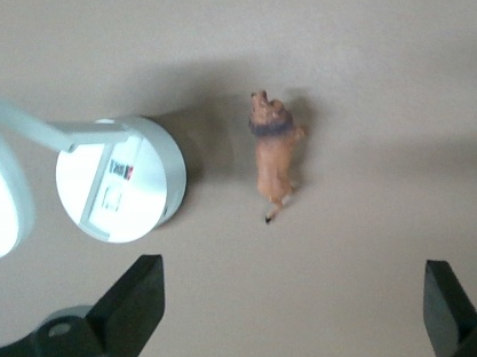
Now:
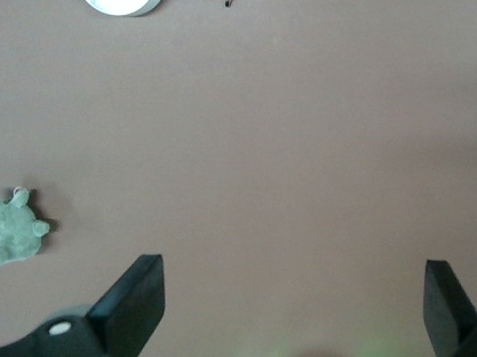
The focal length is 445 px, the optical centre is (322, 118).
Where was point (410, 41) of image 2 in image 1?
out of view
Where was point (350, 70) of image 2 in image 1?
hidden
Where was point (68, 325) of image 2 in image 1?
on the gripper
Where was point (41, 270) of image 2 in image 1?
out of view
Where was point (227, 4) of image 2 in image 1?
[267, 219]
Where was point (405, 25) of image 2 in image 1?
out of view
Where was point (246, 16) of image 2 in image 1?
[296, 236]
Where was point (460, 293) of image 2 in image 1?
on the gripper
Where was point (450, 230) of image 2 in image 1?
out of view
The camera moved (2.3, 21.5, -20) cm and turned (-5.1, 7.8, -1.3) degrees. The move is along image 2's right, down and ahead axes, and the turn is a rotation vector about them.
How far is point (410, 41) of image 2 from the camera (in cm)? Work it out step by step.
In image 1: out of view, so can't triangulate
Depth by eye ≈ 61.5 cm
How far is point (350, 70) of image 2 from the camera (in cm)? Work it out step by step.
In image 1: hidden, so can't triangulate
Depth by eye ≈ 62.7 cm
